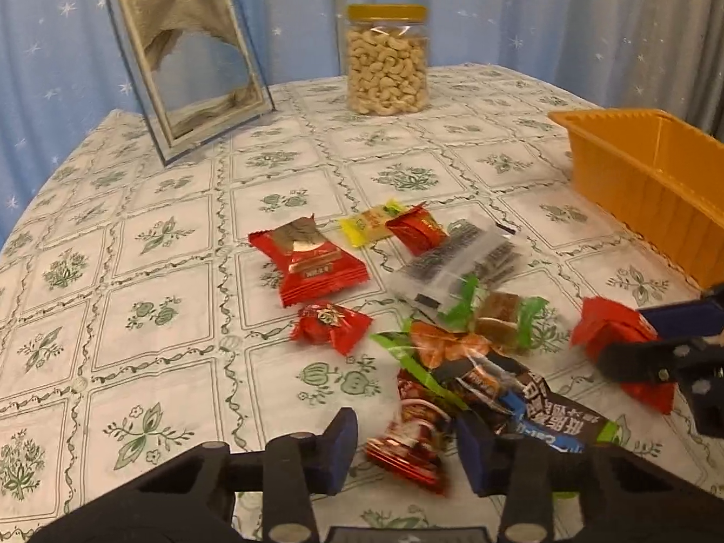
- relative to the yellow lid, is the red packet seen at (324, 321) down or up in the photo
- Down.
- Which way does the red packet need to move relative to the camera to reach the yellow lid, farther or closer?
- Farther.
